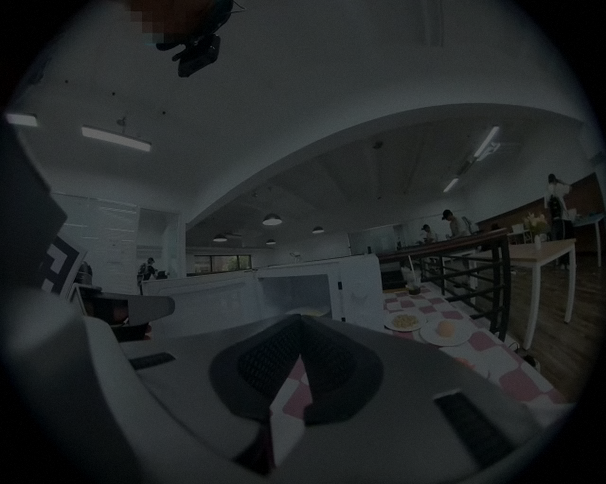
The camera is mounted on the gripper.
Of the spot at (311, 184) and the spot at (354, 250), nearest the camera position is the spot at (311, 184).
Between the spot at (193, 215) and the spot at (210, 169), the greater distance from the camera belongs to the spot at (193, 215).
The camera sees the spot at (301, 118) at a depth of 1.27 m.
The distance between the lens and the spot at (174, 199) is 2.49 m.
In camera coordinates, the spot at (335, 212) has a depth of 4.55 m.
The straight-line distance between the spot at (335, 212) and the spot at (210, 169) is 3.66 m.
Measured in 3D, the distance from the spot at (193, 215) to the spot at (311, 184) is 2.79 m.
